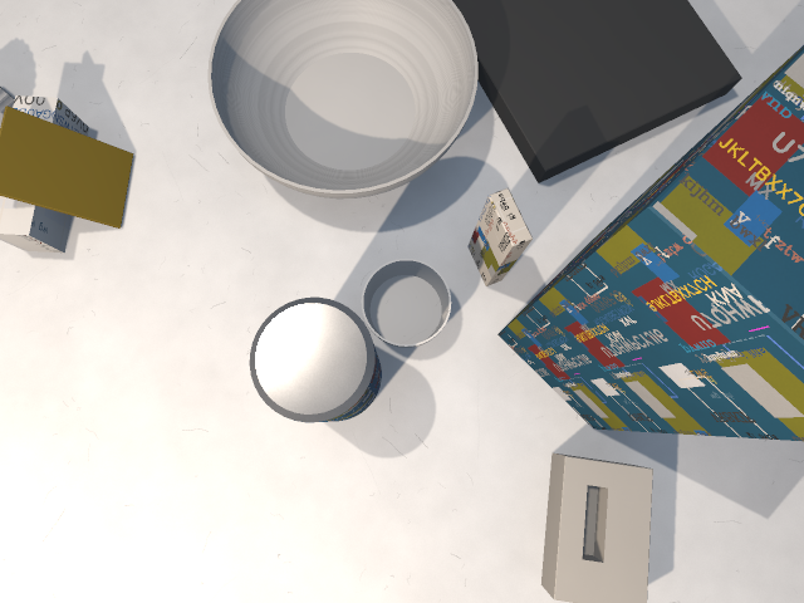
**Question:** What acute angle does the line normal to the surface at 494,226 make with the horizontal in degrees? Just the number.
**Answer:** 0

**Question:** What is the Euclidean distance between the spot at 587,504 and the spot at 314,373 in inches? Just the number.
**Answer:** 9

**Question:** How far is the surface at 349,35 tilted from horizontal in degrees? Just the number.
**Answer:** 36

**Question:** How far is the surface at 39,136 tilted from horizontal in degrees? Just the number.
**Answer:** 47

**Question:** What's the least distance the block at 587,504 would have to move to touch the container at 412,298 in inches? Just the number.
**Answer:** 5

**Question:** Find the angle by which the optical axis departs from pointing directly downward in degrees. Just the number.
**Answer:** 12

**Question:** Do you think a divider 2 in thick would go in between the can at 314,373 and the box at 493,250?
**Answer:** Yes.

